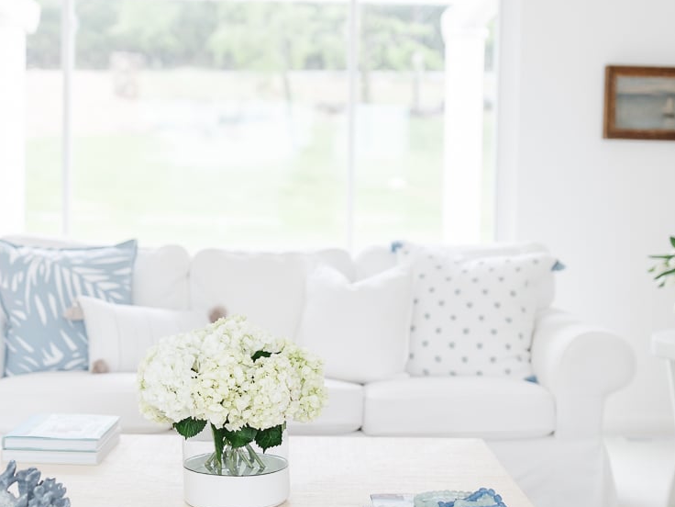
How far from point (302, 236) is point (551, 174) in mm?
1187

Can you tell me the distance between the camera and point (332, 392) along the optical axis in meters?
3.36

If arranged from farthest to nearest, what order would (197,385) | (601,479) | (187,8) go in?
(187,8) > (601,479) > (197,385)

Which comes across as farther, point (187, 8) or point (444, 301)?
point (187, 8)

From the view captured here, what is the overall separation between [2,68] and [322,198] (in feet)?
5.27

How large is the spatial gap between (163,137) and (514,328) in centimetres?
213

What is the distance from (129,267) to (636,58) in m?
2.58

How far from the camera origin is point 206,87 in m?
5.02

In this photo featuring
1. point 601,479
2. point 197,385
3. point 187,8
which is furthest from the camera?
point 187,8

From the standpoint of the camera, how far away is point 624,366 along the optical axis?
11.0 feet

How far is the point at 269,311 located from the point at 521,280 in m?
0.88

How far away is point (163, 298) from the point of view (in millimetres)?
3816

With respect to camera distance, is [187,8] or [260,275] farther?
[187,8]

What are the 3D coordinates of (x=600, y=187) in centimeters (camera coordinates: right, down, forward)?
(120, -30, 496)

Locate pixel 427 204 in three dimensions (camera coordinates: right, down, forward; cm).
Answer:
(43, -23, 512)

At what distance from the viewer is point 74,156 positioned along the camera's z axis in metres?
4.99

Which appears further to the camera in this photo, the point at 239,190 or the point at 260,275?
the point at 239,190

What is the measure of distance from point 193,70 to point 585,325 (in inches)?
93.1

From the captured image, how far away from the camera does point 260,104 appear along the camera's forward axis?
503 cm

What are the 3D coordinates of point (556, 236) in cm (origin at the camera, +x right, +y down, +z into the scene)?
(100, -8, 496)

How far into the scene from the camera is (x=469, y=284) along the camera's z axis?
12.3ft

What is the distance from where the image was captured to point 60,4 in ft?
16.1

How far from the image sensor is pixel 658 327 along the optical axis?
502 centimetres
